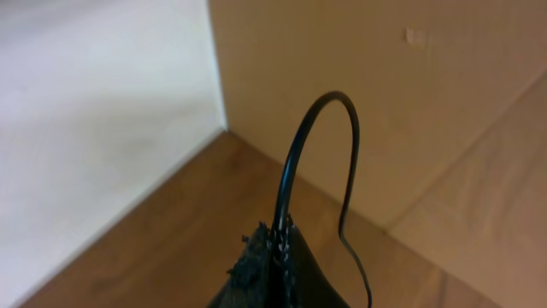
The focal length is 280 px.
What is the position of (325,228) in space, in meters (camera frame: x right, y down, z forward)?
(0.105, 0.148, 0.538)

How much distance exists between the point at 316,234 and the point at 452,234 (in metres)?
0.223

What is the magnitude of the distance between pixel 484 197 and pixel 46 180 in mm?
575

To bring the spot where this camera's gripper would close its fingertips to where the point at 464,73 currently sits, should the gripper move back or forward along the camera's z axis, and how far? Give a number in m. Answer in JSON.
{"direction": "forward", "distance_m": 0.180}

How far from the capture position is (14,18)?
0.902ft

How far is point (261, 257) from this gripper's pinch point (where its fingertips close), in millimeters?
20

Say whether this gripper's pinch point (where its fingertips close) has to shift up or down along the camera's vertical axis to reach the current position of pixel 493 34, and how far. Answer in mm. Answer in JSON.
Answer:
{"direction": "up", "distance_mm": 139}

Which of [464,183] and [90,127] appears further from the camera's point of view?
[90,127]

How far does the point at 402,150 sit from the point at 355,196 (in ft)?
0.535

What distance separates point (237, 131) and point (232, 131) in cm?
2.0

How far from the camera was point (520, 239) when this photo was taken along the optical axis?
35.9 cm

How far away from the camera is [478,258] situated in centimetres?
42.7

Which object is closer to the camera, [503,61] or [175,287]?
[503,61]

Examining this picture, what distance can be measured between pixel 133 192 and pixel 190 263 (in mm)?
171

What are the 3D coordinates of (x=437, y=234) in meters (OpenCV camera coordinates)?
(0.271, 0.134, 0.449)

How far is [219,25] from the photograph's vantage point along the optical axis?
0.461 m

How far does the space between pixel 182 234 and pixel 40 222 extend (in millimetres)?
216

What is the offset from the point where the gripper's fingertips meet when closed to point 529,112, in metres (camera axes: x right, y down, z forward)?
(0.247, -0.073, 0.167)

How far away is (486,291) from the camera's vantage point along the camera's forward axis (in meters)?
0.465

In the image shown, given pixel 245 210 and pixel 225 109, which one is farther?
pixel 225 109

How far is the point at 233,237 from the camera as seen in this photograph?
0.524m

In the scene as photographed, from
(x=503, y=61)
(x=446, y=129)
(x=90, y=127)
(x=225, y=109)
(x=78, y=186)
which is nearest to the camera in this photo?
(x=503, y=61)

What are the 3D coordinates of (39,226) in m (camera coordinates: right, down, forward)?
(-0.330, 0.105, 0.392)

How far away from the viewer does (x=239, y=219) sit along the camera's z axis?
0.546m

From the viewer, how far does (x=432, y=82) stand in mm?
300

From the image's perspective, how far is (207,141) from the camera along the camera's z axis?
0.651 metres

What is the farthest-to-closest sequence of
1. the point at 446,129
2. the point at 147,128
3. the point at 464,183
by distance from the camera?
1. the point at 147,128
2. the point at 464,183
3. the point at 446,129
